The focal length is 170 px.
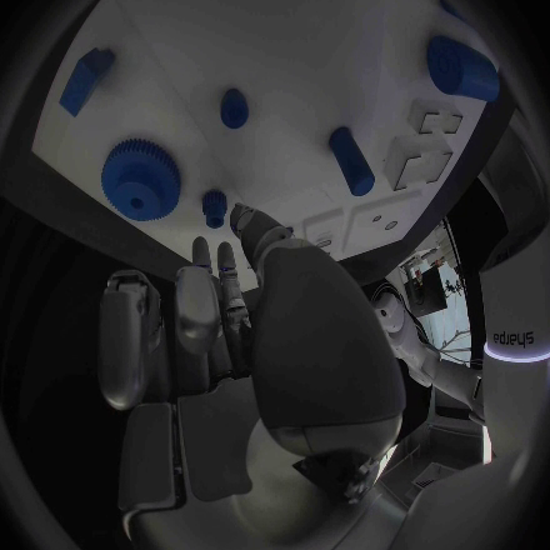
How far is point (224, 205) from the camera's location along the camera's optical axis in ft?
0.44

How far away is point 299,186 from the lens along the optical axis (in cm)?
13.1

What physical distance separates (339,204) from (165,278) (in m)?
0.29

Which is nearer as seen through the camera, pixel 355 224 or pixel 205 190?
pixel 205 190

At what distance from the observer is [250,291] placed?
42.0 cm

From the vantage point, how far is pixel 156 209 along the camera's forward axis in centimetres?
10.3

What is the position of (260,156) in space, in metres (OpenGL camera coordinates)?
(-0.009, 0.063, -0.101)

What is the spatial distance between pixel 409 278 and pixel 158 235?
203.9 centimetres

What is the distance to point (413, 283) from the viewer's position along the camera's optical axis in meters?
1.43

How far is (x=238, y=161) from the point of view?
0.327 feet

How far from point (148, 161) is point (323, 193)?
15.7 cm

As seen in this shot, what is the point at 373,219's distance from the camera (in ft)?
0.69

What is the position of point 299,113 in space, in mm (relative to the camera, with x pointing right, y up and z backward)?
(15, 75, -80)

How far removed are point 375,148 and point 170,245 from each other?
23.4 centimetres

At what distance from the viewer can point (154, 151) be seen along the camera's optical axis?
0.08m

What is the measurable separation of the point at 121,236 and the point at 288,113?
20.2 centimetres

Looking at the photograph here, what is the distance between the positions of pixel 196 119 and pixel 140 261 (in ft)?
0.69

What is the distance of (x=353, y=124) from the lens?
0.09 metres

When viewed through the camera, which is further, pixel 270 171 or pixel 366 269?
pixel 366 269

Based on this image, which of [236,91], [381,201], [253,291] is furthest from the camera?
[253,291]

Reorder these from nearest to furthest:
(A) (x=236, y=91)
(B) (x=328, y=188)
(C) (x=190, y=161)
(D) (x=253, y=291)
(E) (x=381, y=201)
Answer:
(A) (x=236, y=91) → (C) (x=190, y=161) → (B) (x=328, y=188) → (E) (x=381, y=201) → (D) (x=253, y=291)

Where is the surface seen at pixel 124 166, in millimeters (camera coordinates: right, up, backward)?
(-96, 57, -72)

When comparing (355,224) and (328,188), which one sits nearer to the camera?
(328,188)
